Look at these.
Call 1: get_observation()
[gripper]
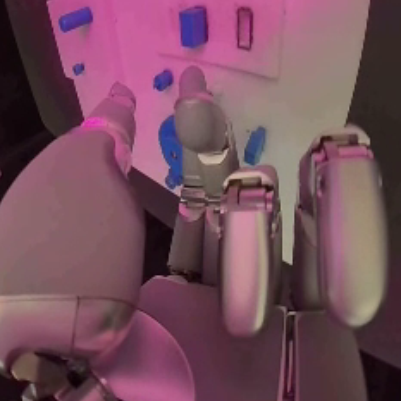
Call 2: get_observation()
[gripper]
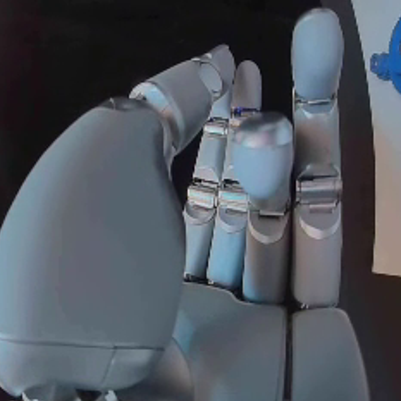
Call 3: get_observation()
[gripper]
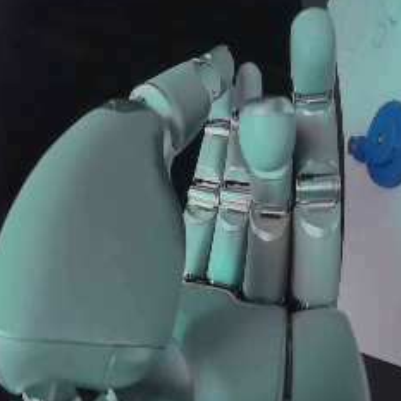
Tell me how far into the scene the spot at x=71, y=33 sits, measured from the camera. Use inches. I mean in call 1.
9
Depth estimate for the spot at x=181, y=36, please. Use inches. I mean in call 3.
24
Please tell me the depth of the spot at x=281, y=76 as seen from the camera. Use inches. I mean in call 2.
21
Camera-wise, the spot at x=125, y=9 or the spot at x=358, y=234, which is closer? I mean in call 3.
spot at x=358, y=234
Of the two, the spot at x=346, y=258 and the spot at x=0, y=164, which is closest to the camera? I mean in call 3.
spot at x=346, y=258
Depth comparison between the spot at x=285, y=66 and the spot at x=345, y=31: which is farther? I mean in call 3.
spot at x=285, y=66
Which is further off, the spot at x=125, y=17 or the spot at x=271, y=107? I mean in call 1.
spot at x=125, y=17
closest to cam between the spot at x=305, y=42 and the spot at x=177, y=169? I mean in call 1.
spot at x=305, y=42
